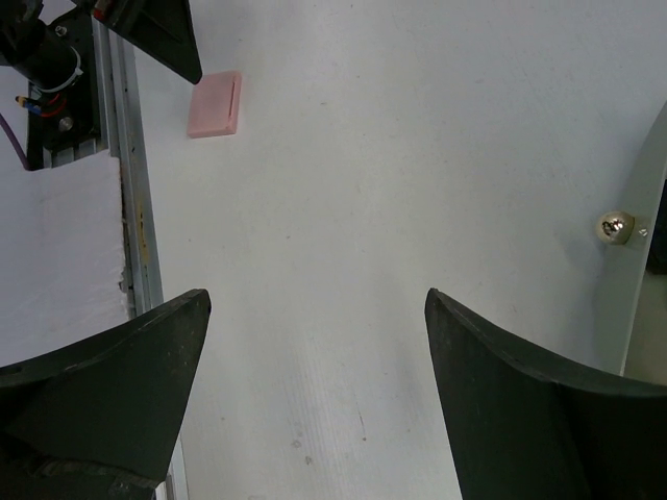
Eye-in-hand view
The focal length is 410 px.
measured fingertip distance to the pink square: 35.6 centimeters
